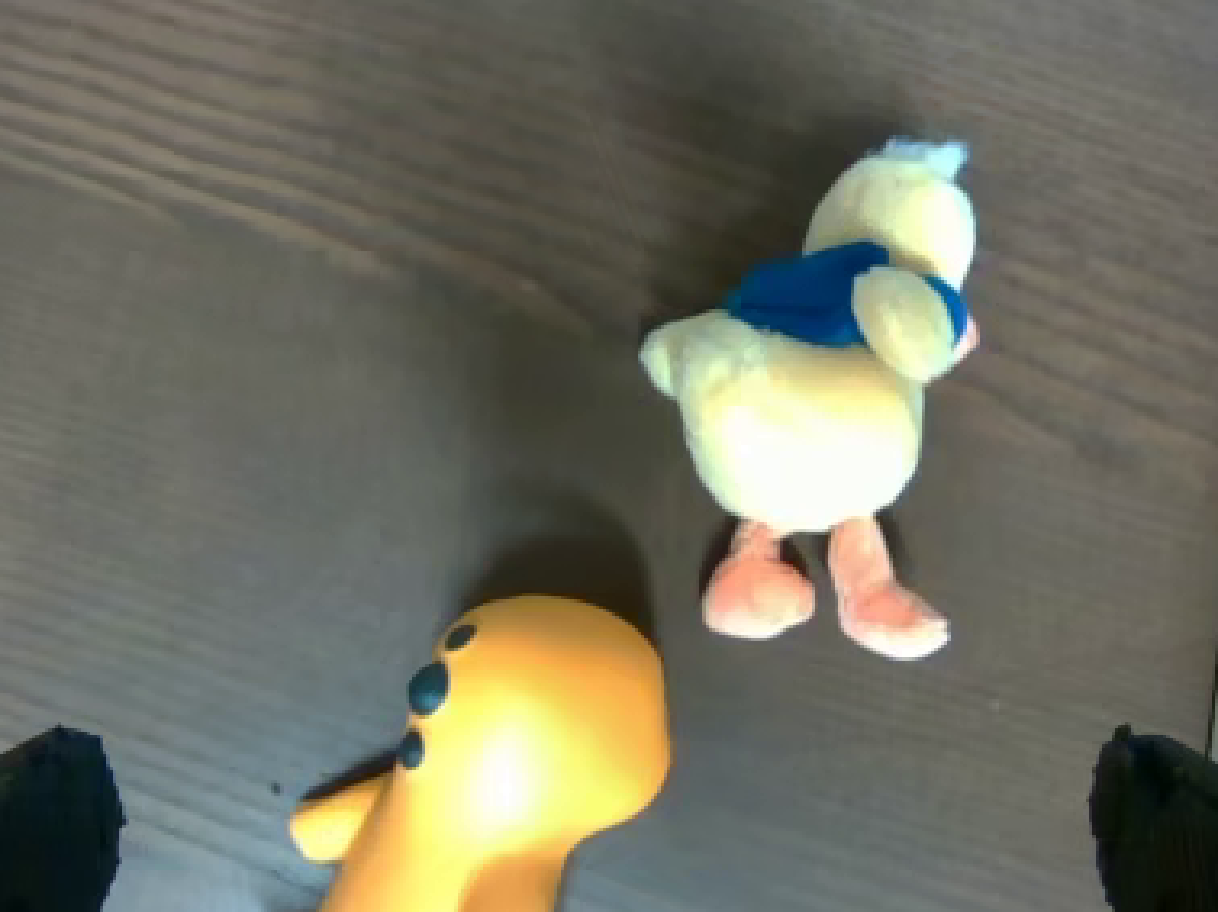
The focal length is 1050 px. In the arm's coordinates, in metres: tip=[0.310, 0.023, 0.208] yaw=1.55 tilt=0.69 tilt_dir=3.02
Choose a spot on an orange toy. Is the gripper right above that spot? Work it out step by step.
Orange toy: pixel (533, 758)
Going straight down, the gripper lands at: (531, 715)
Error right in the image: about 0.001 m
Error up in the image: about -0.010 m
Image right, in the arm's axes = (cos(yaw), sin(yaw)) = (cos(1.55), sin(1.55)) = (0.021, 1.000)
Image up, in the arm's axes = (-sin(yaw), cos(yaw)) = (-1.000, 0.021)
Move = error right * image right + error up * image up = 0.001 * (0.021, 1.000) + (-0.010) * (-1.000, 0.021) = (0.010, 0.001) m
New position = tip + move = (0.310, 0.023) + (0.010, 0.001) = (0.320, 0.024) m
Length of the move = sqrt(0.010^2 + 0.001^2) = 0.010 m
Lined up (within 0.02 m)? 0.010 < 0.02, so yes
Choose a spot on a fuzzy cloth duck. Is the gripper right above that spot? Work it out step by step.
Fuzzy cloth duck: pixel (797, 372)
Going straight down, the gripper lands at: (531, 715)
Error right in the image: about 0.065 m
Error up in the image: about 0.085 m
Image right, in the arm's axes = (cos(yaw), sin(yaw)) = (cos(1.55), sin(1.55)) = (0.021, 1.000)
Image up, in the arm's axes = (-sin(yaw), cos(yaw)) = (-1.000, 0.021)
Move = error right * image right + error up * image up = 0.065 * (0.021, 1.000) + 0.085 * (-1.000, 0.021) = (-0.084, 0.067) m
New position = tip + move = (0.310, 0.023) + (-0.084, 0.067) = (0.226, 0.090) m
Length of the move = sqrt((-0.084)^2 + 0.067^2) = 0.107 m
Lined up (within 0.02 m)? 0.107 >= 0.02, so no
